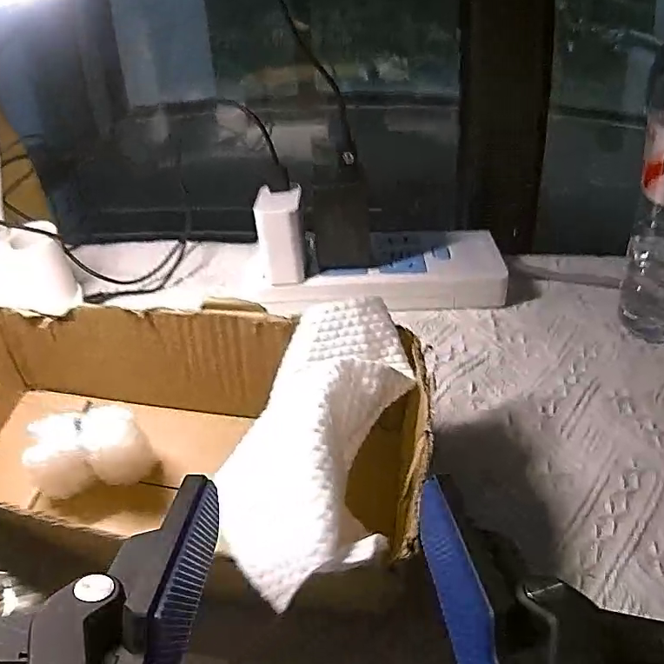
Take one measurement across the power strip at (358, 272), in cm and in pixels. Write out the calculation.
True span ≈ 19.0 cm
Endpoints: (246, 276), (507, 268)
Span in the image = sqrt((507 - 246)^2 + (276 - 268)^2) = 261 px
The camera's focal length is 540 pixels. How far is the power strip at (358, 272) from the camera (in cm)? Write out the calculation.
Depth = focal length * true span / span in the image = 540 * 19.0 / 261 = 39.3 cm
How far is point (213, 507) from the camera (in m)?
0.113
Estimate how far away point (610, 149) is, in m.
0.434
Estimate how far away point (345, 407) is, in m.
0.205
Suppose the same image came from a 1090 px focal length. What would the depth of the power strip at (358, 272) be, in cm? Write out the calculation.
Depth = focal length * true span / span in the image = 1090 * 19.0 / 261 = 79.3 cm
